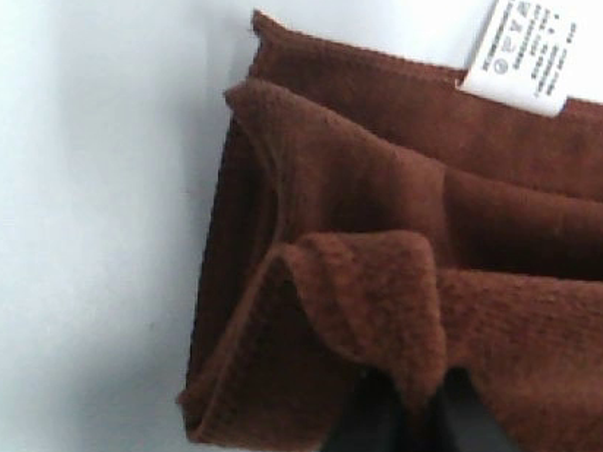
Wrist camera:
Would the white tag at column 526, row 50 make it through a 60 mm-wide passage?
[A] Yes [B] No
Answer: A
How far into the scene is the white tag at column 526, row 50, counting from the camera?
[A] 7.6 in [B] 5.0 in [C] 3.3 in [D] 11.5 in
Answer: A
